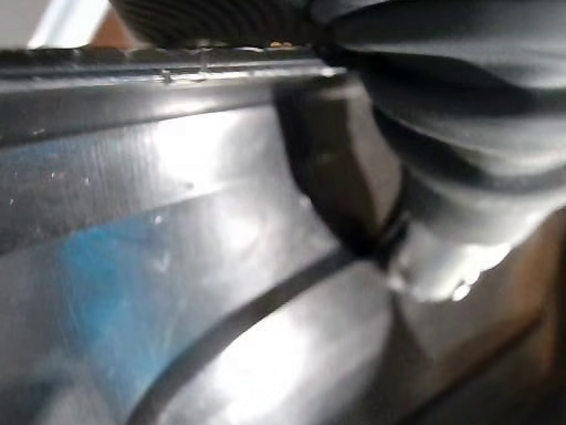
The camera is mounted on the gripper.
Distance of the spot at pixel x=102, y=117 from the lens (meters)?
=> 0.06
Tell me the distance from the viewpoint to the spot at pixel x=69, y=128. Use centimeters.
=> 6
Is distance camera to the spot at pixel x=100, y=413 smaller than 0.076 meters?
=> no
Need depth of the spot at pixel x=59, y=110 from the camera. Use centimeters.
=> 6
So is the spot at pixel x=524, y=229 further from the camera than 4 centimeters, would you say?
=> yes
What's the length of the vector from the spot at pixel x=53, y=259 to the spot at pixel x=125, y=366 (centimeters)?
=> 5
